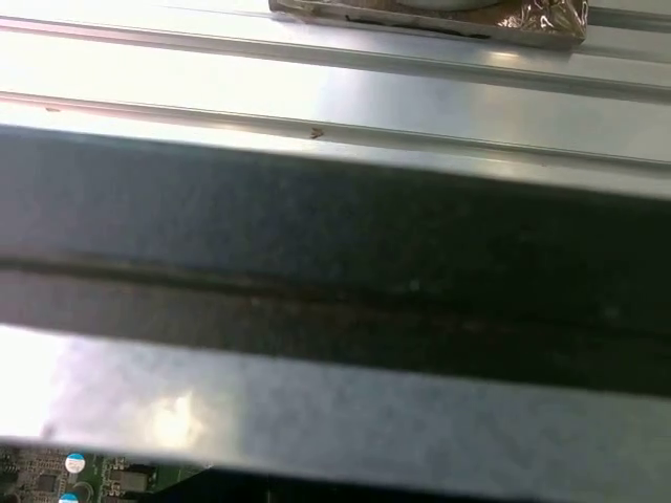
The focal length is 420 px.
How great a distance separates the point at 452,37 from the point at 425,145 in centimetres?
5.9

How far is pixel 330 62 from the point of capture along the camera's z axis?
0.687 feet

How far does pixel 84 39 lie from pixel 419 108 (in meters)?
0.17

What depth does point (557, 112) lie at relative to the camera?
0.21 meters

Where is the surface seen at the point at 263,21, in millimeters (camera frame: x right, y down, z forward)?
(-35, -120, 211)

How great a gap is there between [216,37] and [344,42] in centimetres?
6.5

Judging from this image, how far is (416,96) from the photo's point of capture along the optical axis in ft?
0.68

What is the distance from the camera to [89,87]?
0.20 meters

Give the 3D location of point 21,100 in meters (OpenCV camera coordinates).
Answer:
(-0.154, -0.077, 0.204)

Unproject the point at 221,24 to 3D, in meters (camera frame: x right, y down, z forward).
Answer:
(-0.057, -0.118, 0.210)

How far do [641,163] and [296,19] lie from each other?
0.19 metres

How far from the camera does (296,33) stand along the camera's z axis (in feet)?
0.69

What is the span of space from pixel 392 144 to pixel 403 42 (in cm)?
5.3

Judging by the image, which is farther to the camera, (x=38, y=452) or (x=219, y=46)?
(x=219, y=46)

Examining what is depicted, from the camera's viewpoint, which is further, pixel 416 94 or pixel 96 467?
pixel 416 94

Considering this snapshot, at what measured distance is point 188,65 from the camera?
0.21m

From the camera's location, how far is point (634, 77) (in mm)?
208

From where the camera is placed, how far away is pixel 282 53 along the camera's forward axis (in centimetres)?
21.0

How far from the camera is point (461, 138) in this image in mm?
204

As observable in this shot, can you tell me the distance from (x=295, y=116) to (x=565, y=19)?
5.56 inches
